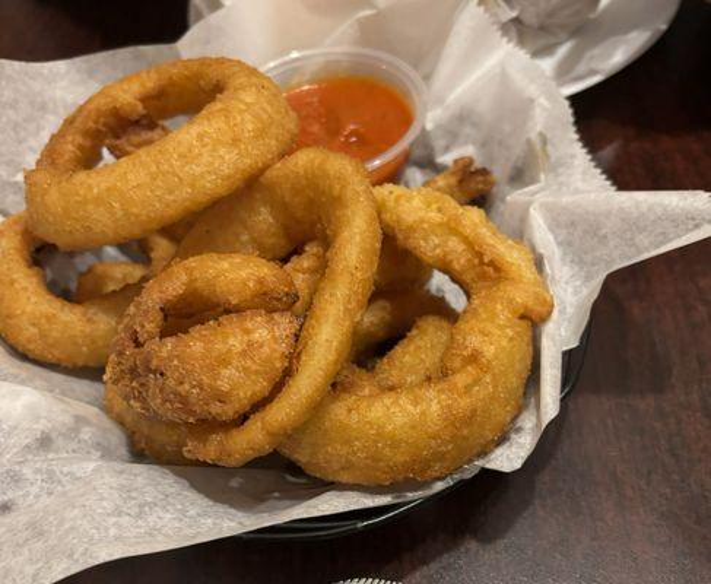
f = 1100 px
Is the separation between the marinara sauce and the camera under 0.19 m? (yes/no)

no

Tell me how much more distant the clear plastic cup at (364,67) is than pixel (79,465).

Roughly 0.119 m.

Which sits in front relative to the camera, pixel (381,64) or pixel (403,237)?

Going with pixel (403,237).

In this picture, how far from the camera is pixel (530,174)?

It's about 0.412 m away.

Using depth, how far is the clear plastic cup at (364,67) from the marinara sauce at (352,118)?

My estimate is 0.027 m.

